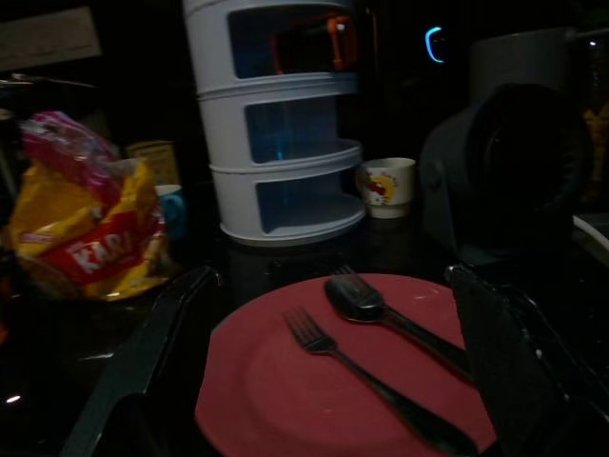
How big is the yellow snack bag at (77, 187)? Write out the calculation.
Actual size ≈ 20.4 cm
Edge pixels: (63, 114), (100, 300)
Apparent size = √((100 − 63)² + (300 − 114)²) = 190 px
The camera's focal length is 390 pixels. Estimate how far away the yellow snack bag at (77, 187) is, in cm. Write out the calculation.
Depth = focal length × actual size / apparent size = 390 × 20.4 / 190 = 41.9 cm
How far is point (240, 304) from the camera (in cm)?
39.4
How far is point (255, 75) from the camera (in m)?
0.508
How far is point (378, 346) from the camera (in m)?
0.287
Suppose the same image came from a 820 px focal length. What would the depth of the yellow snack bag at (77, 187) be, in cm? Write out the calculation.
Depth = focal length × actual size / apparent size = 820 × 20.4 / 190 = 88.0 cm
